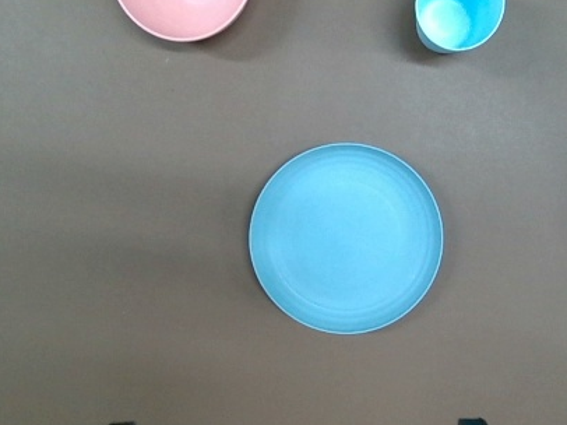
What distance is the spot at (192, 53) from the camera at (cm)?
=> 56.1 centimetres
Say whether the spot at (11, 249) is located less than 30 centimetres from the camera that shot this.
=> No
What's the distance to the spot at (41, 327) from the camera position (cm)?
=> 62.4 centimetres
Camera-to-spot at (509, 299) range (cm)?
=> 55.4 centimetres
